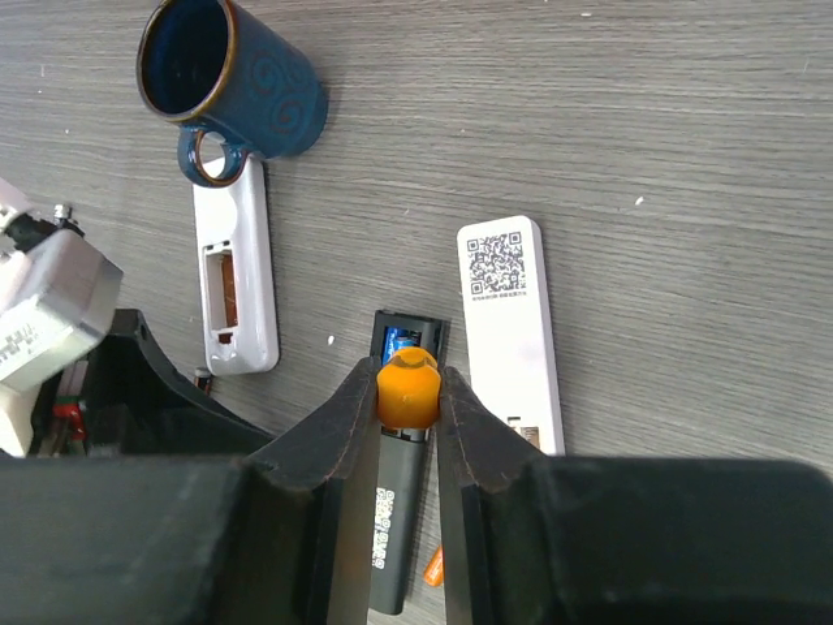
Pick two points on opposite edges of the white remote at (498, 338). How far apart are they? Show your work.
Real span ≈ 3.7 cm
Edges: (468, 342), (552, 333)
Span in pixels = √((552 - 468)² + (342 - 333)²) = 84 px
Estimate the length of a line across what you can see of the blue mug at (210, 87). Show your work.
Real span ≈ 7.3 cm
Edges: (158, 114), (292, 47)
Span in pixels = √((292 - 158)² + (114 - 47)²) = 150 px
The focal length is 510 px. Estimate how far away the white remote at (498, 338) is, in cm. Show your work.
Distance from the camera = focal length · real span / span in pixels = 510 · 3.7 / 84 = 22.5 cm
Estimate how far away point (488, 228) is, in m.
0.228
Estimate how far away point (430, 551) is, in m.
0.260
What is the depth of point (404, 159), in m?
0.271
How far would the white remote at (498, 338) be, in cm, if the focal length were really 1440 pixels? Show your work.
Distance from the camera = focal length · real span / span in pixels = 1440 · 3.7 / 84 = 63.4 cm
